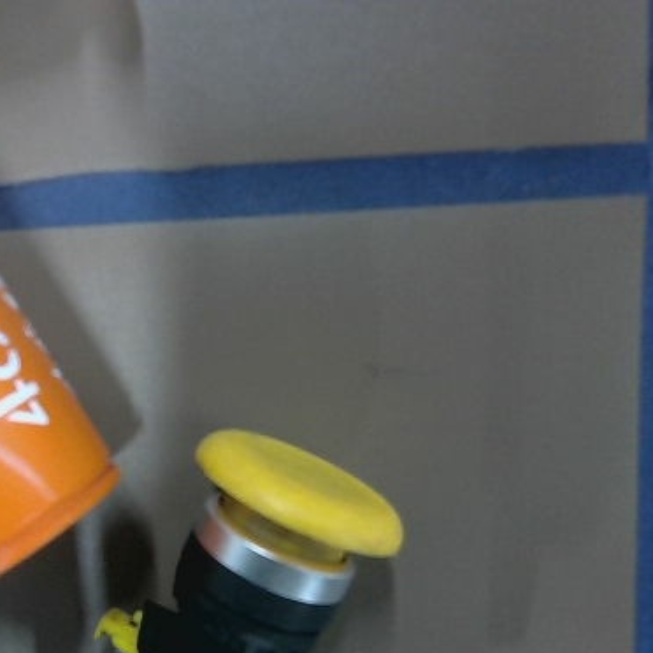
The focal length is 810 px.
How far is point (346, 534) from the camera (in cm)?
13.4
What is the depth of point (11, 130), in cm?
15.4
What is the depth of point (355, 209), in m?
0.16
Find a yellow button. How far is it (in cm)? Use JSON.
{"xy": [276, 478], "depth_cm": 13.4}
